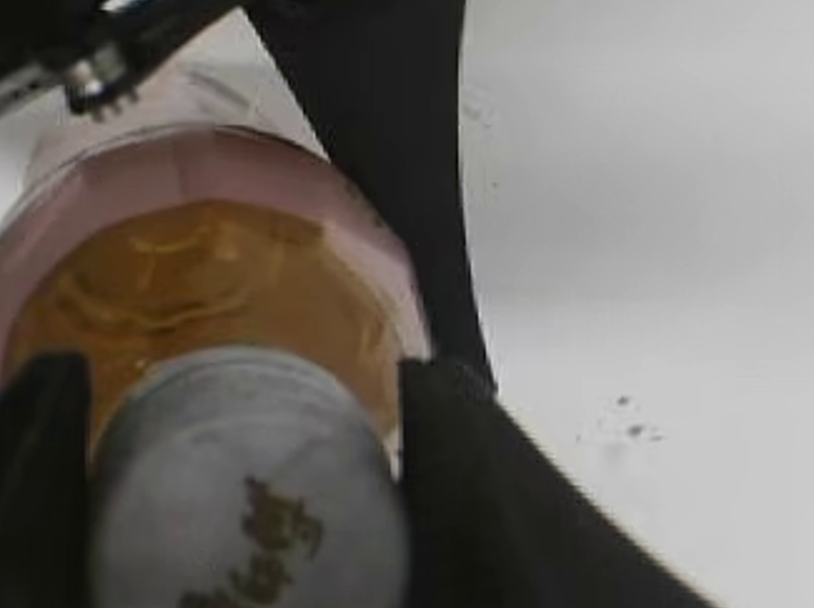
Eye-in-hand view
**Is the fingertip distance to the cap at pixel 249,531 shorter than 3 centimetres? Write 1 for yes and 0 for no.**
1

